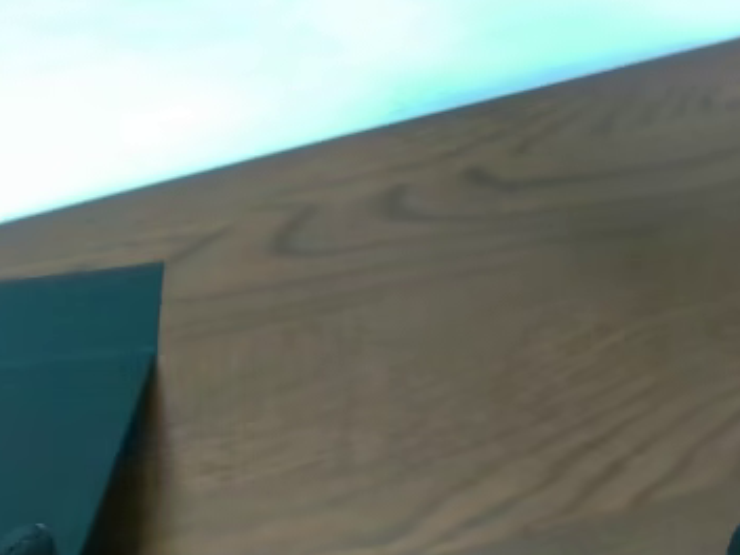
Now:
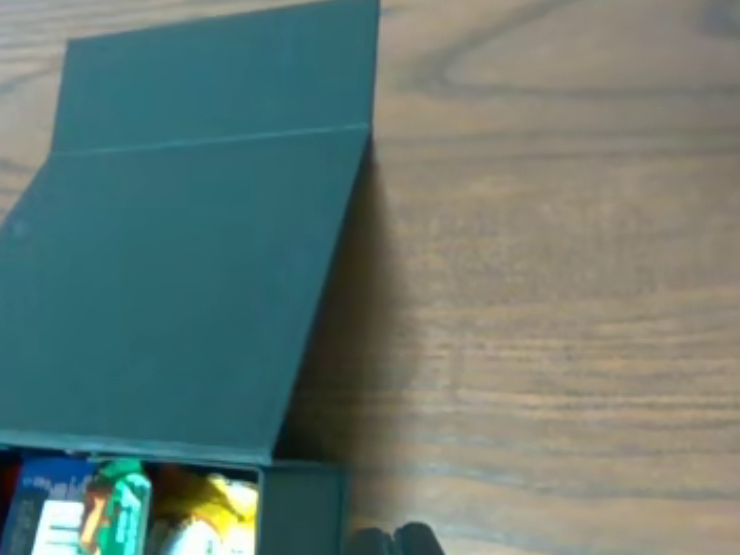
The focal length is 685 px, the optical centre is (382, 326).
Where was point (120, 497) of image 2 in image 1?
out of view
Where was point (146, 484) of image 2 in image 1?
out of view
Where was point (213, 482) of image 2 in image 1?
out of view
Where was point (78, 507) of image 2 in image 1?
out of view
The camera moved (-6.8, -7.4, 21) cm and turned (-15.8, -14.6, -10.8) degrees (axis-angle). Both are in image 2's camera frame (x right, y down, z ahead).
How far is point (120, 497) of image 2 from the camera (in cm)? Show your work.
In image 1: out of view, so can't triangulate
Depth ≈ 27.2 cm
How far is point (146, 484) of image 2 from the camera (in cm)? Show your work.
In image 1: out of view, so can't triangulate
Depth ≈ 27.8 cm
